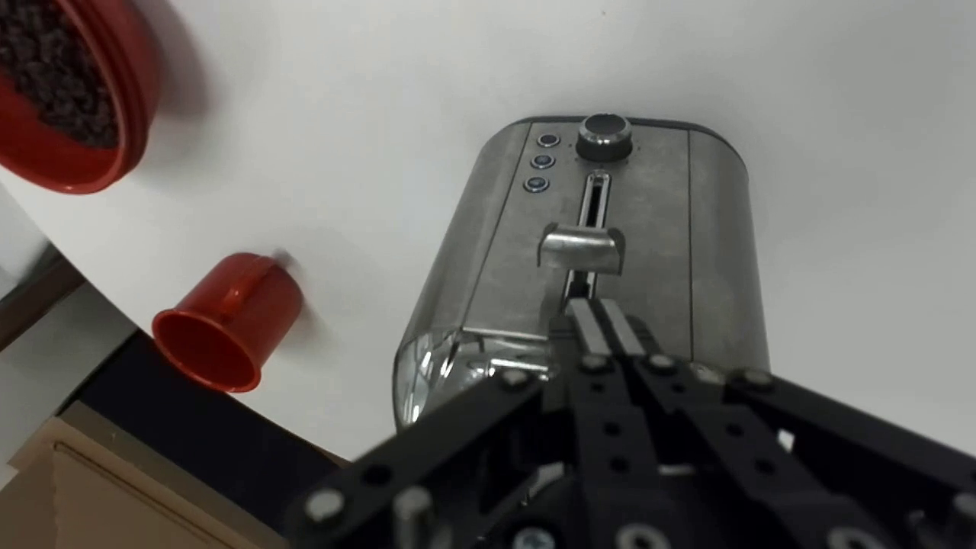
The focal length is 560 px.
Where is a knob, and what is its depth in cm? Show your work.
Location: (604, 137)
Edge pixels: (578, 138), (631, 138)
Apparent size = 631 - 578 = 53 px
True size ~ 2.6 cm
Distance = focal length * true size / apparent size = 560 * 2.6 / 53 = 27.5 cm
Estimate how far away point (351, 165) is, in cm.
39.5
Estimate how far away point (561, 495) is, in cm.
9.1
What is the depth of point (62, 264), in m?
0.899
